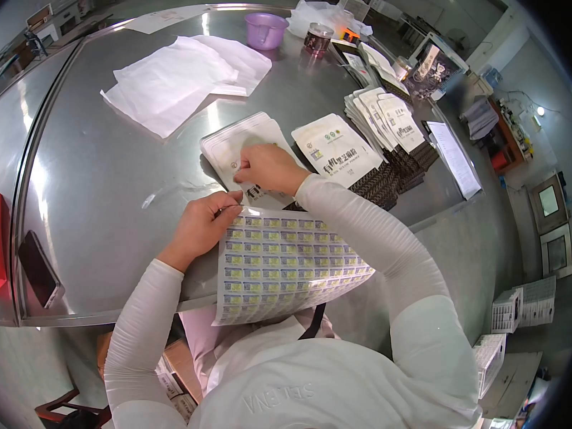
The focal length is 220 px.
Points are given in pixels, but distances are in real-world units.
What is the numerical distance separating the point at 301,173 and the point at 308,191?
0.04 metres

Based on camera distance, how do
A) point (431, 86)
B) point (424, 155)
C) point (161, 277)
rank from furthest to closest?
point (431, 86), point (424, 155), point (161, 277)

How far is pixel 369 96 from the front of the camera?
0.48 meters

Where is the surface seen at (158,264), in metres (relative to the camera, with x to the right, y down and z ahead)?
(-0.162, 0.064, 0.243)

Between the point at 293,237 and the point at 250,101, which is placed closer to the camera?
the point at 293,237

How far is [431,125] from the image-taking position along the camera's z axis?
2.058ft

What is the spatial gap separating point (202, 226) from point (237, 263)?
0.258ft

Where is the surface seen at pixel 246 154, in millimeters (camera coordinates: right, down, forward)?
(-59, -92, 329)

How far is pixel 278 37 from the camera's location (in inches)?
20.99

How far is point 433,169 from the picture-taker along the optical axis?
1207 millimetres

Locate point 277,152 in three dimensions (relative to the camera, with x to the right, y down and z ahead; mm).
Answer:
(-13, -95, 330)

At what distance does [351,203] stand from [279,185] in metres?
0.10

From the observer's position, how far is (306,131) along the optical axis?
428 millimetres

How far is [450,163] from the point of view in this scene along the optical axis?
2.016ft

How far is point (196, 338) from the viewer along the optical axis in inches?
16.00

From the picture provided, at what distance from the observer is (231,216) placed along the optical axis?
0.32m

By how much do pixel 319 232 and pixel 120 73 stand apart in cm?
69.2

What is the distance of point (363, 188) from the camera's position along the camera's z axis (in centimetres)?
42.6

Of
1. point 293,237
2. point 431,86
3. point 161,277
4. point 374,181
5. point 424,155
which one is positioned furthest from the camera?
point 431,86

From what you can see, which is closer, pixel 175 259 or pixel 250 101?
pixel 175 259

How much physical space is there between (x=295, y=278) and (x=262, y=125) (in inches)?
10.70

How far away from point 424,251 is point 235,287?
0.27m

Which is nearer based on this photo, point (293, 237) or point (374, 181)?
point (293, 237)
